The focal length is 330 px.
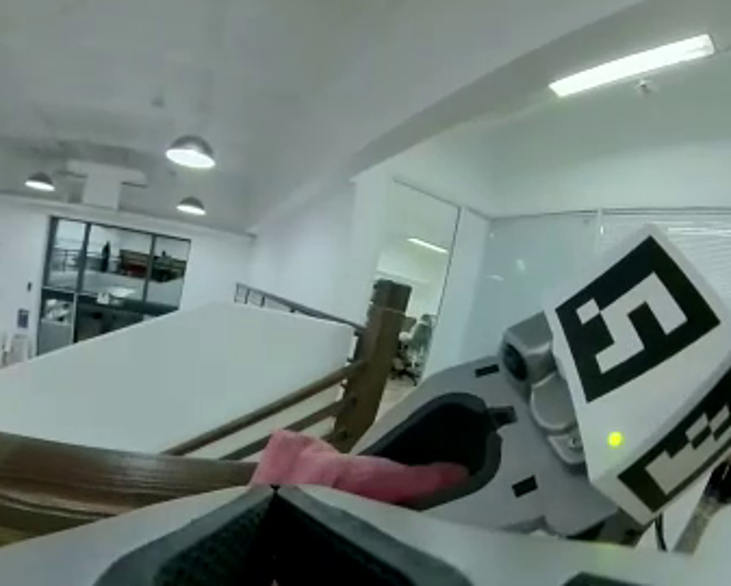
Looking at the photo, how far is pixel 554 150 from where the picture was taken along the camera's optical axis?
10.691ft

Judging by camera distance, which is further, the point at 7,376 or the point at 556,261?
the point at 556,261

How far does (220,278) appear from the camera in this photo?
7384mm

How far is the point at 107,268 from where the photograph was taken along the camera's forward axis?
629.8cm

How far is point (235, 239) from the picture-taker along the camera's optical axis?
748.6cm

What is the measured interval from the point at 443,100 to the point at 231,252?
270.49 inches

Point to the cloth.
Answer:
(322, 463)

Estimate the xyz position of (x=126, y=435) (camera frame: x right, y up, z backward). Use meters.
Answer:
(-1.272, -0.779, -1.375)

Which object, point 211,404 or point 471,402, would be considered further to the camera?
point 211,404

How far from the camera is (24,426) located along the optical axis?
108.2 cm

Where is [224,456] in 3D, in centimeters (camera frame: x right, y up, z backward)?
(-77.3, -94.6, -161.6)

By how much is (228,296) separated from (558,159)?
6.924 meters

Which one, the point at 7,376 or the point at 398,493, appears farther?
the point at 7,376

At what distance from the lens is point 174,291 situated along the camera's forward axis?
7084 mm

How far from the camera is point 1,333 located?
4.666 m

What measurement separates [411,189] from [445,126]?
5.763ft

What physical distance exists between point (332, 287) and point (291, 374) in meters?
1.526

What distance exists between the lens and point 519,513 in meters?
0.120
